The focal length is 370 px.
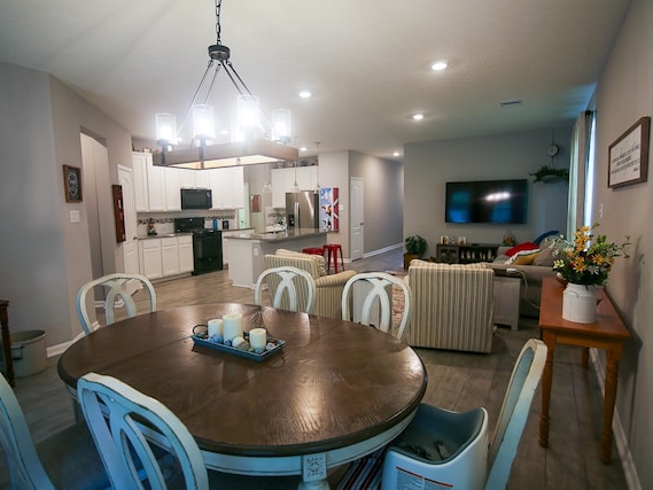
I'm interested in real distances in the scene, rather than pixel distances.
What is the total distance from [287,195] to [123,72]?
5668 mm

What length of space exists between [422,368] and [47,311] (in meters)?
3.58

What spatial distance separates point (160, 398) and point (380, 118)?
191 inches

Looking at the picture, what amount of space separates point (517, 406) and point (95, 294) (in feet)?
18.8

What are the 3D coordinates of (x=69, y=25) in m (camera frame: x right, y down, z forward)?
(-1.73, -1.47, 2.43)

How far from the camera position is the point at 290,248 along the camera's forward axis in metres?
6.73

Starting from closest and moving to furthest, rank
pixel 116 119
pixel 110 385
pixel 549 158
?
pixel 110 385 < pixel 116 119 < pixel 549 158

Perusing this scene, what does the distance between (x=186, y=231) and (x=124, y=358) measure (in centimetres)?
614

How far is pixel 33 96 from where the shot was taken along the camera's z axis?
3.22 metres

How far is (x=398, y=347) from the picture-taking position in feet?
5.72

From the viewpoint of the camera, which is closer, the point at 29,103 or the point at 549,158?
the point at 29,103

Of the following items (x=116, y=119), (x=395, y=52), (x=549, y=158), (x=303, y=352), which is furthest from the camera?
(x=549, y=158)

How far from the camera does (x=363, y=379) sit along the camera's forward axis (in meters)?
1.43

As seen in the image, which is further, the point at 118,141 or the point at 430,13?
the point at 118,141

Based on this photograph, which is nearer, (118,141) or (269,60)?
(269,60)

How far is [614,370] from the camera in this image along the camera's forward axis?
1.96 m

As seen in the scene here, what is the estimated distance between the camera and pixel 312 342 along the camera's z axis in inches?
71.5

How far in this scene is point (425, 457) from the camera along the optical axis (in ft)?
4.30

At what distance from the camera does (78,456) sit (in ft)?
4.52

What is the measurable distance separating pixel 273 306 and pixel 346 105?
9.63 feet

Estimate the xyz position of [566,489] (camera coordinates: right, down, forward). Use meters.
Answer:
(1.18, 1.20, 1.85)

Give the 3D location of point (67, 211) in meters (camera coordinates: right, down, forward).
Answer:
(-2.53, -0.32, 3.53)

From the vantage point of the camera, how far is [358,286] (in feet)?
14.0
